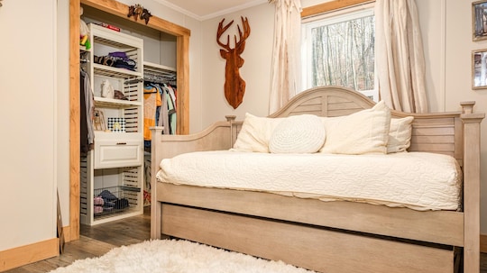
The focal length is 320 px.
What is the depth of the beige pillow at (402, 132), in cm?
214.8
